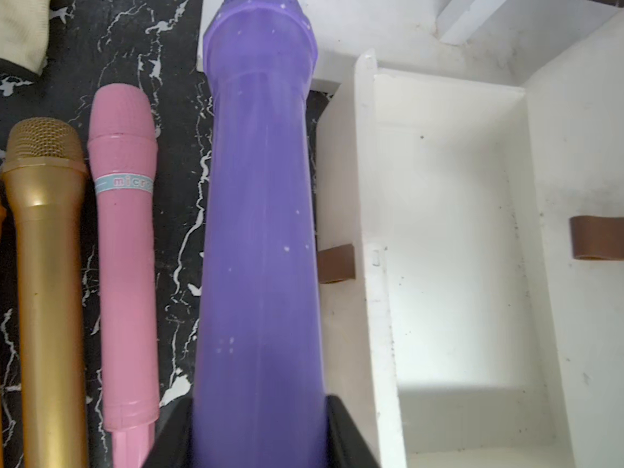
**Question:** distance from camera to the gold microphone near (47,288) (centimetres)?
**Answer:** ~19.2 cm

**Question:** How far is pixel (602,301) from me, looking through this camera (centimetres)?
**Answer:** ~20.6 cm

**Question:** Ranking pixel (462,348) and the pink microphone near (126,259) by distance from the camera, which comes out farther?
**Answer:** pixel (462,348)

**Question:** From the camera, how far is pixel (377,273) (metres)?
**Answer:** ~0.216 m

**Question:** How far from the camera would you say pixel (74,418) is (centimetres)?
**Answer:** ~19.5 cm

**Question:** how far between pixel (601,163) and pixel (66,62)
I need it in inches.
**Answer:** ~13.9 in

